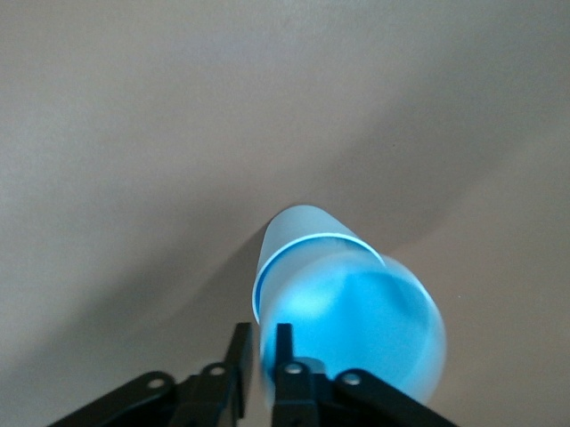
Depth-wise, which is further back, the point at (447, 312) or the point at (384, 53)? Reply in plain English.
In terms of distance to the camera, between the point at (447, 312) and the point at (384, 53) the larger belongs to the point at (447, 312).
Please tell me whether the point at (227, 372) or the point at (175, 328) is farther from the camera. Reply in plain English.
Of the point at (227, 372) and the point at (175, 328), the more distant from the viewpoint is the point at (175, 328).
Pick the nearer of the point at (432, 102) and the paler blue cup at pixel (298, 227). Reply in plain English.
Of the point at (432, 102) and the paler blue cup at pixel (298, 227), nearest the camera position is the paler blue cup at pixel (298, 227).
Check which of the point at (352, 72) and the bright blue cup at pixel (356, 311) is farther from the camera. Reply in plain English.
Comparing how far the point at (352, 72) and the bright blue cup at pixel (356, 311) are from the camera, the farther is the point at (352, 72).
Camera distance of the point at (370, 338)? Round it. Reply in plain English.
The camera's distance to the point at (370, 338) comes out to 18 cm.
